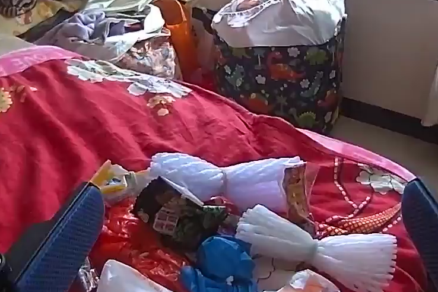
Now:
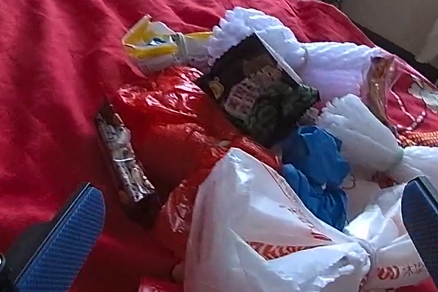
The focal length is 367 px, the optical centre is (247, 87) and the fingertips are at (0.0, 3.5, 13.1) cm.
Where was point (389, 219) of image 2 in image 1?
out of view
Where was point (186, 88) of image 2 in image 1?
[127, 216]
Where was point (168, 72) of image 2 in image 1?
[121, 203]
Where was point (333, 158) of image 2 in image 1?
[235, 258]
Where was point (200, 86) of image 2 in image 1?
[135, 215]
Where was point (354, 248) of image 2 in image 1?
out of view
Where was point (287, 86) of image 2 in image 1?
[194, 209]
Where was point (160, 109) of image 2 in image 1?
[106, 233]
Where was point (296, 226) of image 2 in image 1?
out of view
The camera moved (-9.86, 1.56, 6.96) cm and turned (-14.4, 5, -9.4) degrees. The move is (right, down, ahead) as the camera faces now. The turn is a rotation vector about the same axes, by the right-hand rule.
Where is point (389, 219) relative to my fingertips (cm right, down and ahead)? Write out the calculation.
Match in image 1: out of view, so can't triangulate
Depth by eye ≈ 16.5 cm
Right of the camera ≈ 7.1 cm
Down from the camera ≈ 6.6 cm
Offset = (right, down, depth) - fingertips = (7.1, 6.6, 16.5) - (0.0, 3.5, 13.1) = (7.1, 3.1, 3.4) cm
Between the fingers? no
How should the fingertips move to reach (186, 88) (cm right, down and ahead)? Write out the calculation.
Match in image 1: (127, 216)
Lens distortion: too large to triangulate
Depth by eye ≈ 21.3 cm
Right of the camera = (x - centre x) · depth / focal length = (186 - 247) · 21.3 / 367 = -3.5 cm
Down from the camera = (y - centre y) · depth / focal length = (88 - 87) · 21.3 / 367 = 0.1 cm
Offset = (right, down, depth) - fingertips = (-3.5, 0.1, 21.3) - (0.0, 3.5, 13.1) = (-3.5, -3.4, 8.2) cm
Between the fingers? no
